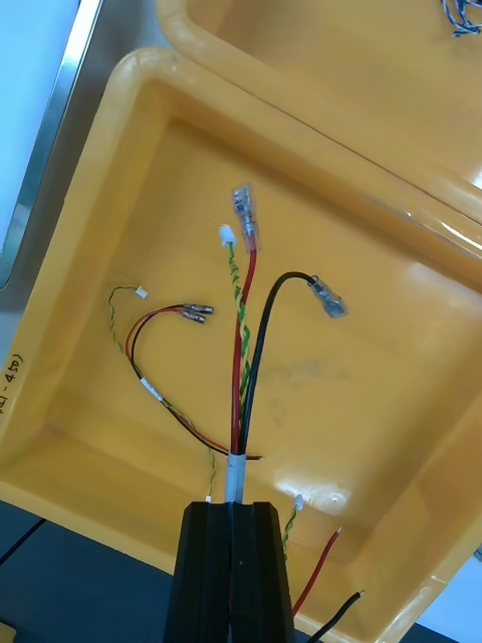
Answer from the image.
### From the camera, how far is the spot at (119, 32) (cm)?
It's roughly 25.5 centimetres from the lens.

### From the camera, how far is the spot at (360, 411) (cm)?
It's roughly 32.0 centimetres from the lens.

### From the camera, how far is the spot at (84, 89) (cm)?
It's roughly 26.6 centimetres from the lens.

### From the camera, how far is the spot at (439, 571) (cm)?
It's roughly 28.3 centimetres from the lens.

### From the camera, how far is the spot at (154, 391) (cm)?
It's roughly 31.8 centimetres from the lens.

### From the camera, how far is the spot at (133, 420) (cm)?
It's roughly 33.0 centimetres from the lens.

